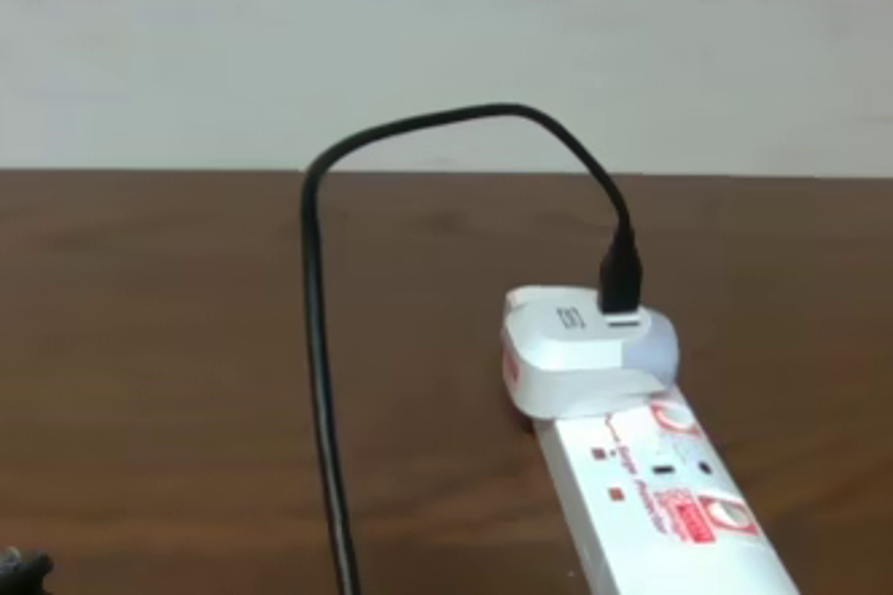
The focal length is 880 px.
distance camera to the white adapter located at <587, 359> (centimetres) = 34
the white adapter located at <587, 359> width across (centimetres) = 7
